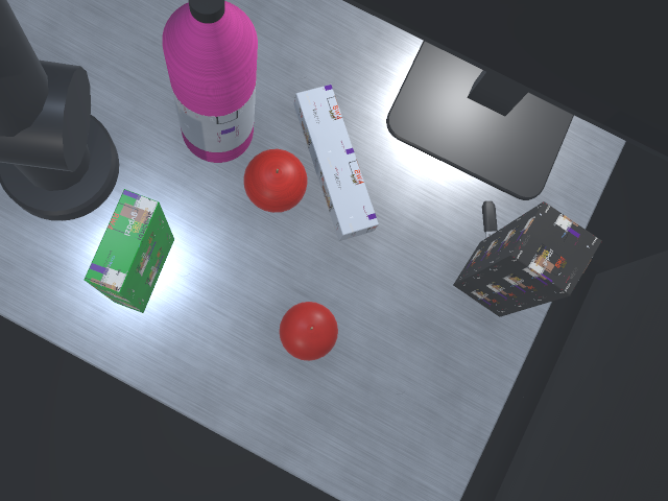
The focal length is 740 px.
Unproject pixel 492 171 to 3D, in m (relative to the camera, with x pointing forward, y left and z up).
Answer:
(0.942, -0.200, 0.100)

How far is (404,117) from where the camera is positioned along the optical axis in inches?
37.06

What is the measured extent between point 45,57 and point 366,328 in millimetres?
512

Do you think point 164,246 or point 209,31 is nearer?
point 209,31

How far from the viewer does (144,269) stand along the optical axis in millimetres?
771

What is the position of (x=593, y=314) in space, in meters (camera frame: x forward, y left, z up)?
(1.518, -0.529, -0.131)

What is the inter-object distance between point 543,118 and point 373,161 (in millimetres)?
232

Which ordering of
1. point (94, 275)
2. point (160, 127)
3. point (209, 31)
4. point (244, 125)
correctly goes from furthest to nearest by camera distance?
point (160, 127)
point (244, 125)
point (94, 275)
point (209, 31)

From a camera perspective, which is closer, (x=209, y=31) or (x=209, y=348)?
(x=209, y=31)

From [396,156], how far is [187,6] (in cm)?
36.9

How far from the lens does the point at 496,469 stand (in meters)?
1.514

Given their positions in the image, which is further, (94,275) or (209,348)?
(209,348)

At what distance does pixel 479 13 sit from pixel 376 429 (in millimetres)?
477

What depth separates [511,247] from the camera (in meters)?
0.736

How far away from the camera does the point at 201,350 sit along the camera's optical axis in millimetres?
866

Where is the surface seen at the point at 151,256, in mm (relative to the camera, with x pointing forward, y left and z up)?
(783, 192, -6)

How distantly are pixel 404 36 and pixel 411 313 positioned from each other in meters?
0.364

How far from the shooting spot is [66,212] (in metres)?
0.844

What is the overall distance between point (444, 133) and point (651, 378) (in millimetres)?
546

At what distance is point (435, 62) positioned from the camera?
37.85 inches

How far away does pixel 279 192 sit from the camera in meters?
0.847

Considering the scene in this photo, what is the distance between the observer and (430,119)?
37.22 inches

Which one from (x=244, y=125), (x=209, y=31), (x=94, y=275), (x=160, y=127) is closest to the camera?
(x=209, y=31)
